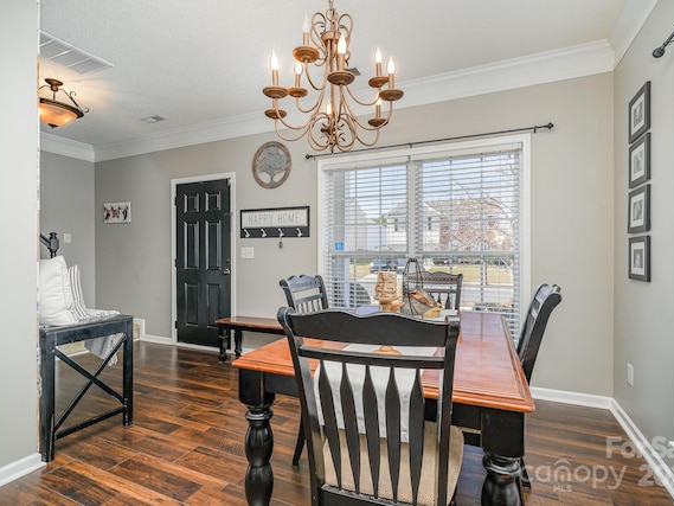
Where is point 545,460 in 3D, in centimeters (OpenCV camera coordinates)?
(117, 117, 199)

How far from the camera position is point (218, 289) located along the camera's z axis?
176 inches

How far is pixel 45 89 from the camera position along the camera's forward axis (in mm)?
3553

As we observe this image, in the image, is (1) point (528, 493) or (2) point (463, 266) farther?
(2) point (463, 266)

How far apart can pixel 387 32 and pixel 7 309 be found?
9.27ft

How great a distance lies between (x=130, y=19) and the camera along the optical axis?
2.43m

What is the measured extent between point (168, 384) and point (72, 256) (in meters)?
3.10

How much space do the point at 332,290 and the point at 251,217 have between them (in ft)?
4.32

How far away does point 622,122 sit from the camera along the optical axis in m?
2.45

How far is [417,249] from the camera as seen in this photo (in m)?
3.34

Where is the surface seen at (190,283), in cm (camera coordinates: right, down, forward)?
(-186, 39, 468)

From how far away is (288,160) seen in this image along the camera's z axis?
3.97 metres

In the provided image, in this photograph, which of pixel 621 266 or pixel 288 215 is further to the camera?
pixel 288 215

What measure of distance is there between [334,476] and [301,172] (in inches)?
126

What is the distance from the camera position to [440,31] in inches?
97.8

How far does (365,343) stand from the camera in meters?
0.90

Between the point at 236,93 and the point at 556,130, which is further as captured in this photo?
the point at 236,93

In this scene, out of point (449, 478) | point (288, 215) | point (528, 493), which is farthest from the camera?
point (288, 215)

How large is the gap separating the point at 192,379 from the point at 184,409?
0.69 metres

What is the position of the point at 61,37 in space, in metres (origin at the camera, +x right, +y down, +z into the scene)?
(-1.96, -1.54, 2.65)

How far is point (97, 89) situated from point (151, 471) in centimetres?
337

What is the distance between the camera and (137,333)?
5.01m

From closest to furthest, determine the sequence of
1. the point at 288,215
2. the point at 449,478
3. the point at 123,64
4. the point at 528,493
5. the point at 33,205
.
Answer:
1. the point at 449,478
2. the point at 528,493
3. the point at 33,205
4. the point at 123,64
5. the point at 288,215
